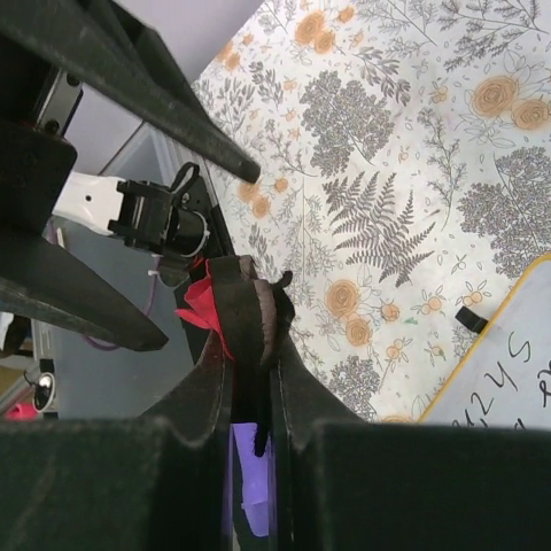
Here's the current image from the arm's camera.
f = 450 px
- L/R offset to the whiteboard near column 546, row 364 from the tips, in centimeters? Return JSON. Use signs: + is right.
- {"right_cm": 17.7}
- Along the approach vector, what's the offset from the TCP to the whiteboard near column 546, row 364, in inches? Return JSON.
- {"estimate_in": 2.2}
